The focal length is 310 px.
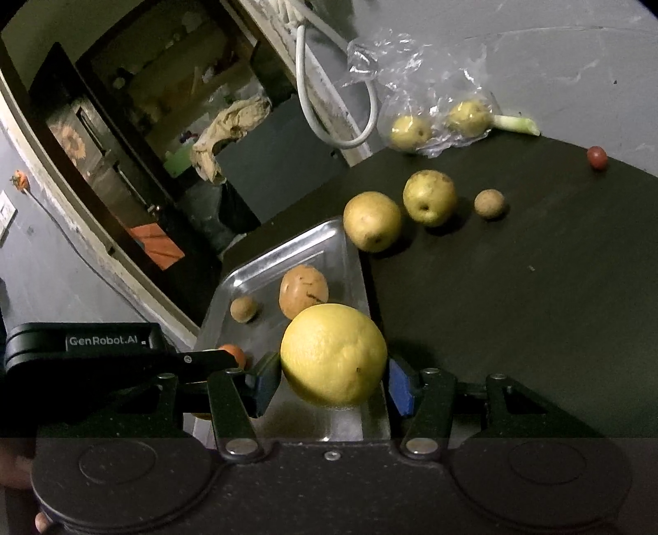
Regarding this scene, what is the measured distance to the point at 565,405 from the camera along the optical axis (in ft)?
0.386

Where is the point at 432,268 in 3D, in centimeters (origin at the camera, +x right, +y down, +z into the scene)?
(8.1, -1.2, 24.6)

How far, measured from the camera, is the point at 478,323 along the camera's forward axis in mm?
187

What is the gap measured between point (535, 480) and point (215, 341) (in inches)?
13.50

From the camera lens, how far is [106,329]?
11.0 cm

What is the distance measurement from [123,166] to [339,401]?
165.6cm

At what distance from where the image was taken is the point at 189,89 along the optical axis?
59.42 inches

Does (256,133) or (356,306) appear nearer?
(356,306)

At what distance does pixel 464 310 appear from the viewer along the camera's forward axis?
19.9cm

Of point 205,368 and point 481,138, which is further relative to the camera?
point 481,138

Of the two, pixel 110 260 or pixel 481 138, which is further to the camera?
pixel 110 260

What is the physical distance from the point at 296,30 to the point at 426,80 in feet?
1.347

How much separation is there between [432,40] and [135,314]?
1002mm

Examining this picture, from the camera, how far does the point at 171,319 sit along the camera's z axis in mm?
856

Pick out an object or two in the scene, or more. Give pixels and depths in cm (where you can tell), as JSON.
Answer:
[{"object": "yellow citrus", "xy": [334, 354], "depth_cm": 12.4}, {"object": "red berry", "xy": [597, 157]}, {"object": "small brown fruit", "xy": [489, 203], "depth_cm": 23.3}, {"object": "plastic bag", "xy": [432, 123], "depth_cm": 38.0}, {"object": "dark table", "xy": [513, 288], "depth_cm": 18.8}]

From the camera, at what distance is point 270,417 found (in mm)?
218

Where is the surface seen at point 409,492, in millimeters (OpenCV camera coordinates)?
(13, 36, 42)

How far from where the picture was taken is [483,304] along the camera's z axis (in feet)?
0.636
